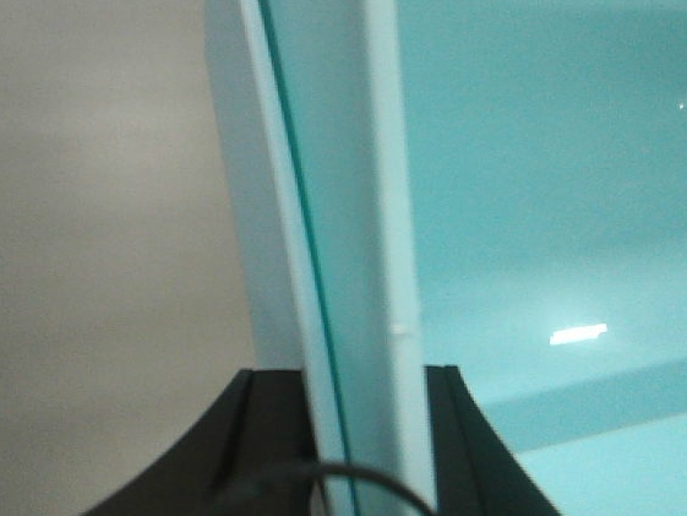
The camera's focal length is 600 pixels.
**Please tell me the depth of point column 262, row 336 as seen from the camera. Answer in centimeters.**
It's 22.5 cm away.

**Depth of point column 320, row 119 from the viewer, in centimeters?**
9.8 cm or so.

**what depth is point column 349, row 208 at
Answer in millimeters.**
I'd say 90 mm.

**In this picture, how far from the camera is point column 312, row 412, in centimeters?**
9.2 cm from the camera.

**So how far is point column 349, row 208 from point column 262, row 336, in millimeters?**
Looks like 143 mm.

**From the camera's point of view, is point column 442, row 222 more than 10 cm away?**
yes

